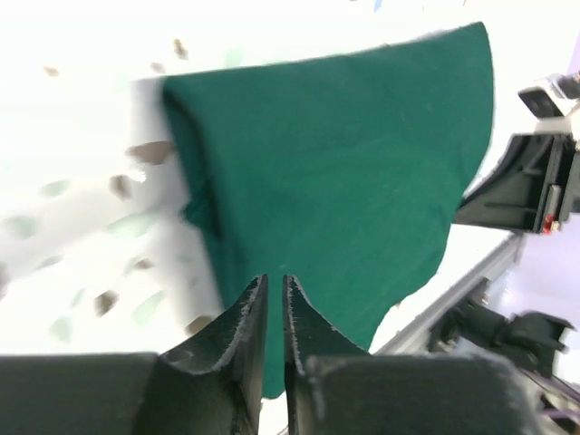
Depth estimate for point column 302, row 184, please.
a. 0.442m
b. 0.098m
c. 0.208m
c.
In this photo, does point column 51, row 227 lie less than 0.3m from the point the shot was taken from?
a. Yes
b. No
a.
